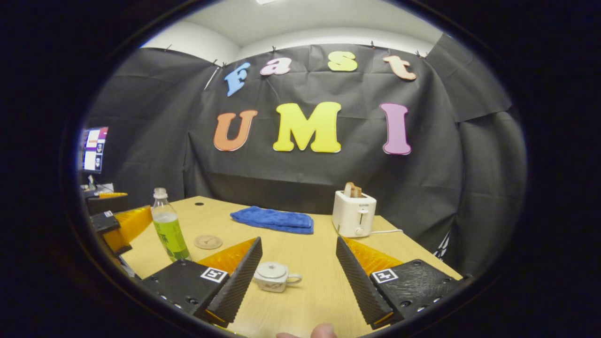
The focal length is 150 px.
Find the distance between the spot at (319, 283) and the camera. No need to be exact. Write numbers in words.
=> Twenty-five centimetres
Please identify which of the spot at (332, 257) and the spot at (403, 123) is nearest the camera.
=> The spot at (332, 257)
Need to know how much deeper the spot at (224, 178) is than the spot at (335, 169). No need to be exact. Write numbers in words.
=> Twelve centimetres
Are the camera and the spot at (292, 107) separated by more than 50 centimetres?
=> Yep
